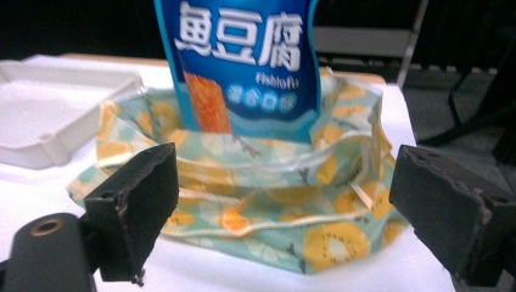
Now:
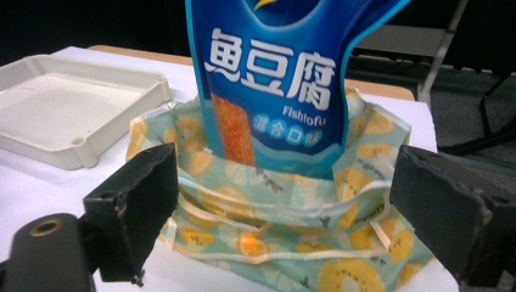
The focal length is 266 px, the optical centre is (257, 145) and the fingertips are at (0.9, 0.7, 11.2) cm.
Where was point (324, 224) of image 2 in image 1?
[303, 178]
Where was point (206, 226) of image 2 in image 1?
[186, 206]
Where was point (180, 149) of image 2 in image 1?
[157, 135]
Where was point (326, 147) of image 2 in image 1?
[302, 114]
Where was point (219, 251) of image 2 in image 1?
[200, 228]
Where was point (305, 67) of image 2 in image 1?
[274, 30]
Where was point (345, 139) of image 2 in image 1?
[319, 102]
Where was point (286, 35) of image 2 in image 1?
[253, 1]
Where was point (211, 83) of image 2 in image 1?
[183, 63]
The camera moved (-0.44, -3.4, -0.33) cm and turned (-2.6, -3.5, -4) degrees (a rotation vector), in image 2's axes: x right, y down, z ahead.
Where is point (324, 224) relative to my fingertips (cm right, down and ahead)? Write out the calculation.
Match in image 1: (303, 178)
Lens distortion: small
Without the rotation = (303, 178) rotated by (2.6, 3.5, 4) degrees = (318, 170)
Parallax in y = 170 - 224 = -54 px
Pixels from centre = 170 - 145 = 25 px
Depth = (focal length × move down - pixels from centre × move ahead) / parallax = (266 × (-3.4) - 25 × (-0.33)) / (-54) = (-904.4 - (-8.25)) / (-54) = -896.15 / (-54) = 16.6 cm
Right of the camera = (x - centre x) × depth / focal length = (324 - 257) × 16.6 / 266 = 4.2 cm
Down from the camera = (y - centre y) × depth / focal length = (224 - 145) × 16.6 / 266 = 4.9 cm
Offset = (right, down, depth) - fingertips = (4.2, 4.9, 16.6) - (0.9, 0.7, 11.2) = (3.3, 4.2, 5.4) cm
Between the fingers? no
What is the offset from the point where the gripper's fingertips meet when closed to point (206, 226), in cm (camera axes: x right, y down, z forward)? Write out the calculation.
Match in image 1: (186, 206)
Lens distortion: small
Without the rotation = (186, 206) rotated by (2.6, 3.5, 4) degrees = (200, 188)
Parallax in y = 188 - 226 = -38 px
Pixels from centre = 188 - 145 = 43 px
Depth = (focal length × move down - pixels from centre × move ahead) / parallax = (266 × (-3.4) - 43 × (-0.33)) / (-38) = (-904.4 - (-14.19)) / (-38) = -890.21 / (-38) = 23.4 cm
Right of the camera = (x - centre x) × depth / focal length = (206 - 257) × 23.4 / 266 = -4.5 cm
Down from the camera = (y - centre y) × depth / focal length = (226 - 145) × 23.4 / 266 = 7.1 cm
Offset = (right, down, depth) - fingertips = (-4.5, 7.1, 23.4) - (0.9, 0.7, 11.2) = (-5.4, 6.4, 12.2) cm
Between the fingers? no
